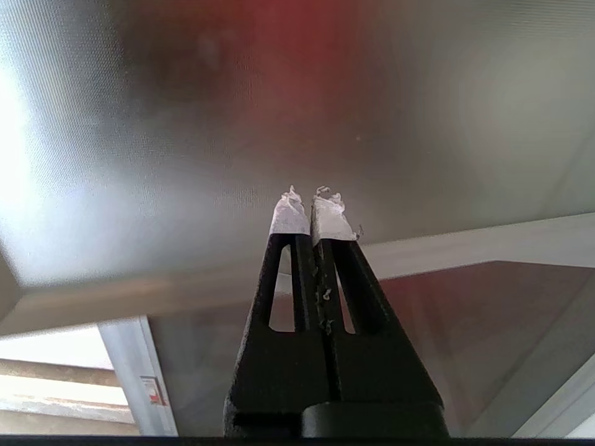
Prompt: Can you tell how far the spot at <411, 224> is from the camera? A rough figure will do.
Response: 368 millimetres

Prompt: Please compute the straight-line distance between the spot at <271, 165> and the spot at <580, 59>. A rough figure will do.
Response: 241 millimetres

Prompt: How far off is the spot at <569, 101> from the spot at <295, 123>? A rough figure will do.
Response: 211 millimetres

Prompt: What is the distance between the camera and the spot at <569, 267>? A rough figure will do.
Response: 404 millimetres

Prompt: I'd like the distance from the camera to the spot at <271, 165>. A rough figure will do.
Response: 333 millimetres

Prompt: Less than 800 millimetres from the camera: is that where the spot at <295, 123> is?
Response: yes

Prompt: I want to know how far the spot at <268, 86> is from the camera. A rough figure will do.
Response: 312 millimetres

Prompt: depth of the spot at <580, 59>
A rough figure will do.
Response: 300 millimetres

